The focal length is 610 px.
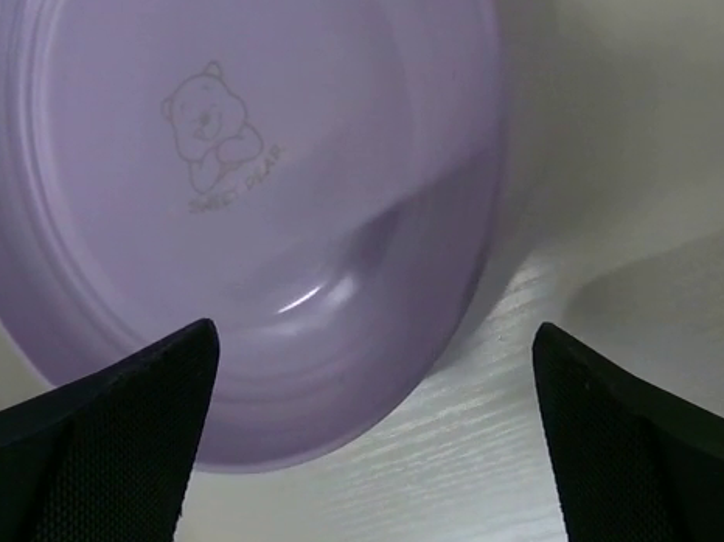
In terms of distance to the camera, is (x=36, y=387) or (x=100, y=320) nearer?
(x=100, y=320)

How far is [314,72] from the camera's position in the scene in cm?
16.9

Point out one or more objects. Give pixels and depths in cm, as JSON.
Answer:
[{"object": "lavender plate", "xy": [213, 170], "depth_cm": 19.1}]

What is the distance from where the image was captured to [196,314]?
0.206 m

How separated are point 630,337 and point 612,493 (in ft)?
0.212

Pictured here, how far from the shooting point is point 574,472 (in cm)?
11.2

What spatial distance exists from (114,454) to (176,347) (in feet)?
0.098

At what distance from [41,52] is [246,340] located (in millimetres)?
124

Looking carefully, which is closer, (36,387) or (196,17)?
(196,17)

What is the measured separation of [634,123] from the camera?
0.137 meters

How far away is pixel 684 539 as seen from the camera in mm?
68

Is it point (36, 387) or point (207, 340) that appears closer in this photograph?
point (207, 340)

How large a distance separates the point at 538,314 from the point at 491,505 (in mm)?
60

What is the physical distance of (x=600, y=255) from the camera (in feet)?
0.480

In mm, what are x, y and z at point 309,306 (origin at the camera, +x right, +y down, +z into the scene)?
(-15, 11, 185)

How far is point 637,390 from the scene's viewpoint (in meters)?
0.097

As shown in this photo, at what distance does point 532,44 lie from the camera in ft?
0.469

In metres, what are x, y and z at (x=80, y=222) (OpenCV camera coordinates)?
(-0.100, -0.017, 0.221)
